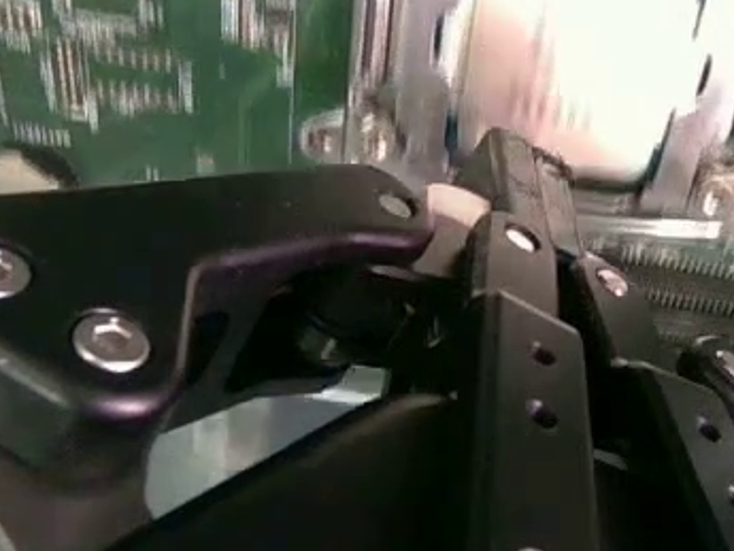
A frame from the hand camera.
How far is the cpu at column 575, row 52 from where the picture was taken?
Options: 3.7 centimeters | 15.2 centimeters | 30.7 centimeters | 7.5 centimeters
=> 15.2 centimeters
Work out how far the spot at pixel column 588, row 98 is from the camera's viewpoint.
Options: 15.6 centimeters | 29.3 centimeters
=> 15.6 centimeters
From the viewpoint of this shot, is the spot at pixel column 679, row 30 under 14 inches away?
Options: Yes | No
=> Yes
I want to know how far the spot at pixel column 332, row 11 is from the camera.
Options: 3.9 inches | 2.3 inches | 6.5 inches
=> 6.5 inches
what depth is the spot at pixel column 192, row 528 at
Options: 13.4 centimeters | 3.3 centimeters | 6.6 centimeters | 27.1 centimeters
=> 6.6 centimeters
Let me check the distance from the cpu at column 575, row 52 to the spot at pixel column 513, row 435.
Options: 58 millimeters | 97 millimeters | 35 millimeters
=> 97 millimeters
